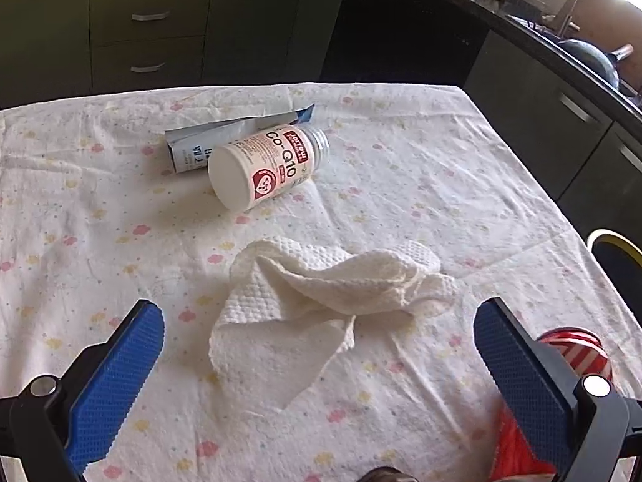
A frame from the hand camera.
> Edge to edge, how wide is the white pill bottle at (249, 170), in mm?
43 millimetres
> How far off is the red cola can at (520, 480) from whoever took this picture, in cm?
13 centimetres
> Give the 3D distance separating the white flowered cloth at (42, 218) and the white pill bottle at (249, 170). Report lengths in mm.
151 millimetres
